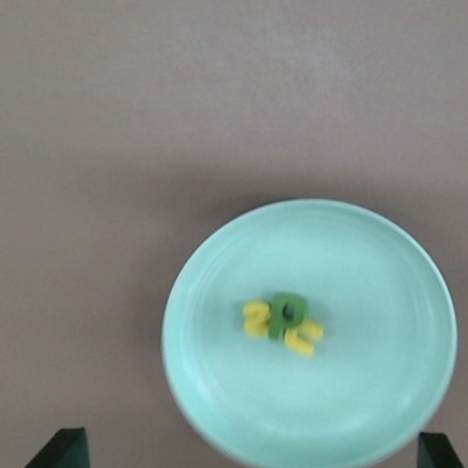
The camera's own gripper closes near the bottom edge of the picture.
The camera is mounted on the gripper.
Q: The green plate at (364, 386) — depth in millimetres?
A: 410 millimeters
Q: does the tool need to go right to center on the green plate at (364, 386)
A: Yep
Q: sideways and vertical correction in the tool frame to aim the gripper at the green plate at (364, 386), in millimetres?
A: Right by 64 millimeters, down by 73 millimeters
